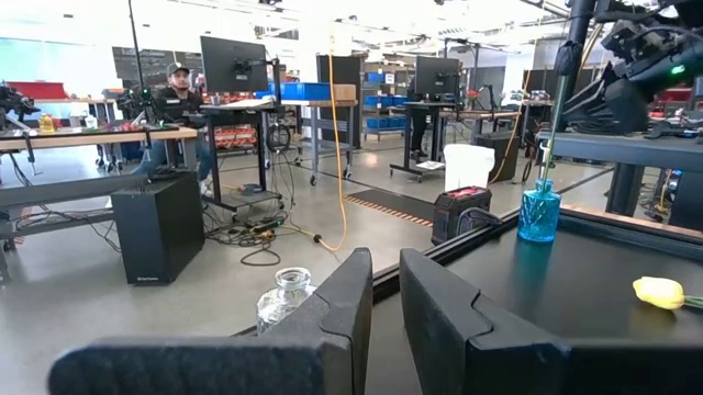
Next: overall length of the blue vase at column 538, row 221. -> 10.8 centimetres.
